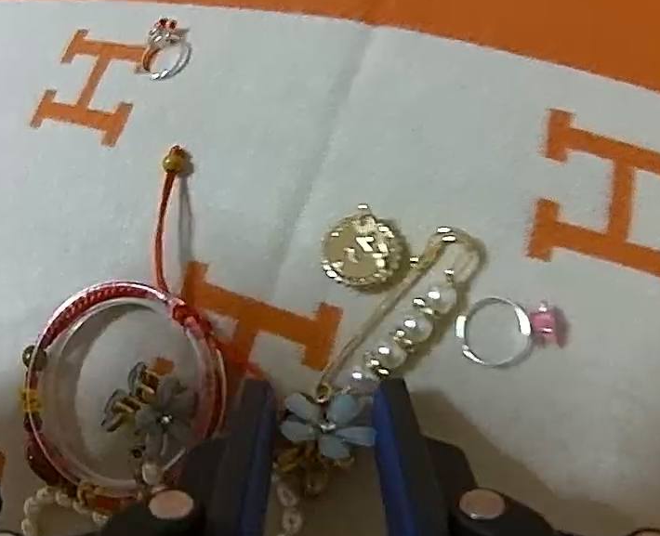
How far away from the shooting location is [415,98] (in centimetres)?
15.4

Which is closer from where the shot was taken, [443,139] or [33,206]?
[443,139]

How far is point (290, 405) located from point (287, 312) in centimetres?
2.4

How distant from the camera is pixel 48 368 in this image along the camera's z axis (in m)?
0.150

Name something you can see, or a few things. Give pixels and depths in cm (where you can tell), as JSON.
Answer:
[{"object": "medallion", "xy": [363, 250], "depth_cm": 14.3}, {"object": "flower charm", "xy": [326, 422], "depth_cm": 13.1}, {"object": "bangle", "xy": [126, 380]}, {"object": "ring", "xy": [508, 333]}, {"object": "blanket", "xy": [508, 92], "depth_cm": 14.9}, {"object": "pearl pin", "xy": [415, 324], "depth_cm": 13.6}]

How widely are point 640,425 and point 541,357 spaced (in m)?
0.031

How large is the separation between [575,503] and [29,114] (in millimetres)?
215

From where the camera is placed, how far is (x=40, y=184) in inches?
6.87

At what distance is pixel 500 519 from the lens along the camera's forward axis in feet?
0.249

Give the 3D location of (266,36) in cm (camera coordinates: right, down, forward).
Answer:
(-2.0, -7.4, 17.2)

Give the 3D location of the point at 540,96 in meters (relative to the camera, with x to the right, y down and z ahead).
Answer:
(0.059, -0.048, 0.147)

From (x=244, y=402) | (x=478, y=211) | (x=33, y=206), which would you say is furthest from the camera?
(x=33, y=206)

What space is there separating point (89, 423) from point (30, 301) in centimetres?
4.5

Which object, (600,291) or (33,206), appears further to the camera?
(33,206)

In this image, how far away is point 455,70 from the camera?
0.507 feet

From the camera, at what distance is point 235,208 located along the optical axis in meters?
0.156

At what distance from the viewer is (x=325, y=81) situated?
16.2 centimetres

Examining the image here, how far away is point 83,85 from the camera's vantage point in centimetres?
18.4
